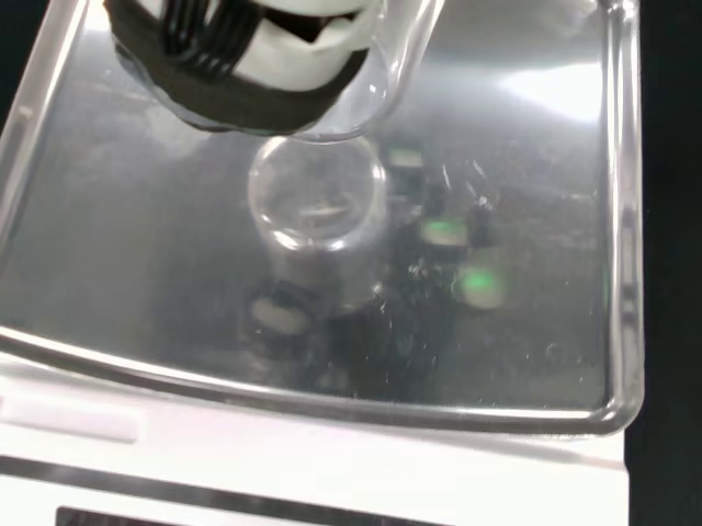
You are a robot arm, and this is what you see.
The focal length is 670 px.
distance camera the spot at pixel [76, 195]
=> 25.2 cm
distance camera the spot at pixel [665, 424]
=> 24.1 cm
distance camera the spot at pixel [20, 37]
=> 26.6 cm
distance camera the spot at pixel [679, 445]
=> 23.9 cm
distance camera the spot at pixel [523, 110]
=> 27.5 cm
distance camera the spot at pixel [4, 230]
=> 24.2 cm
